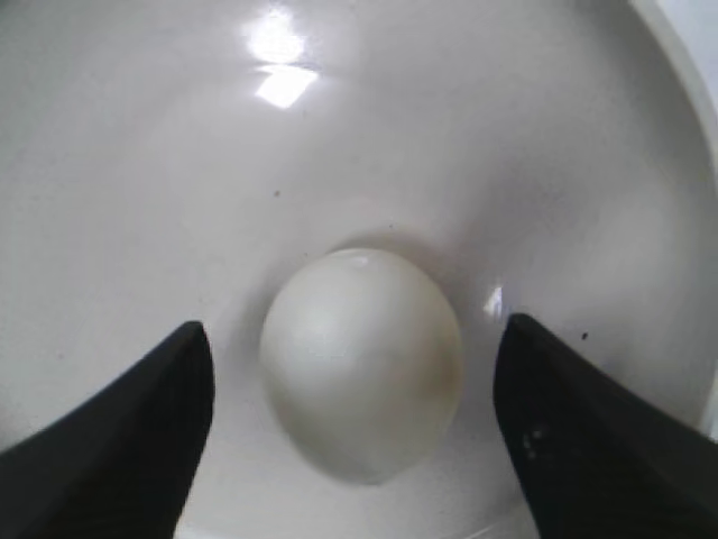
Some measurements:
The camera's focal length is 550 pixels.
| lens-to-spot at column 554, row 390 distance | 9.3cm |
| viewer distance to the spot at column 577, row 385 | 9.0cm |
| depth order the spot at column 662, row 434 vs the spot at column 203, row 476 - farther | the spot at column 203, row 476 |
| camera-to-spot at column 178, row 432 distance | 10.2cm |
